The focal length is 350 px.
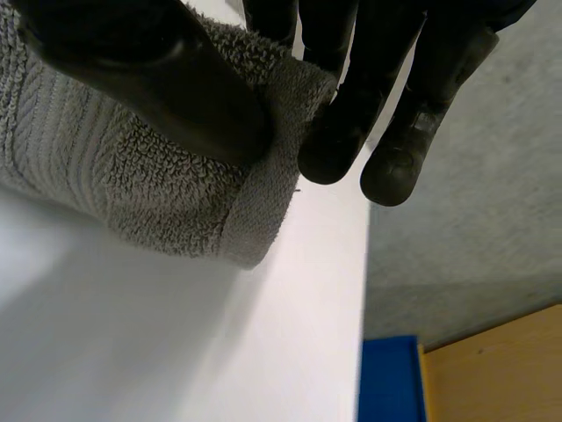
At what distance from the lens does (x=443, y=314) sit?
0.90 meters

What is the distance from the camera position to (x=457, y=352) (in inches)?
33.84

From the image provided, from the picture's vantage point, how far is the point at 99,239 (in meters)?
0.20

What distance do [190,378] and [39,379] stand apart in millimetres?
76

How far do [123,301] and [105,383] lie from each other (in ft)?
0.14

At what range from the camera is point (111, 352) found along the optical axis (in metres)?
0.18

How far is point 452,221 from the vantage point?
749mm

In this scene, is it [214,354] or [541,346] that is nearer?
[214,354]

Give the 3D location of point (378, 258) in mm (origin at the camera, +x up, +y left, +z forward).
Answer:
(-122, -247, 848)

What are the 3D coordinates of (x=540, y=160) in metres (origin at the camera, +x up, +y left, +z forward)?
(0.089, -0.488, 0.637)

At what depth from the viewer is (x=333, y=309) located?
320 mm

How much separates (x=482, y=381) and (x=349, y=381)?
669 millimetres

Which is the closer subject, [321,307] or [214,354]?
[214,354]

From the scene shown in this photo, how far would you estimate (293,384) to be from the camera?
0.24 metres

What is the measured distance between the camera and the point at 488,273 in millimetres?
799

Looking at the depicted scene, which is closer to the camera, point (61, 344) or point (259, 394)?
point (61, 344)

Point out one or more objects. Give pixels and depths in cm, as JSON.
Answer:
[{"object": "floor", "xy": [474, 221], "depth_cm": 73.5}]

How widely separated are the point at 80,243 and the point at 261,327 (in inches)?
5.27
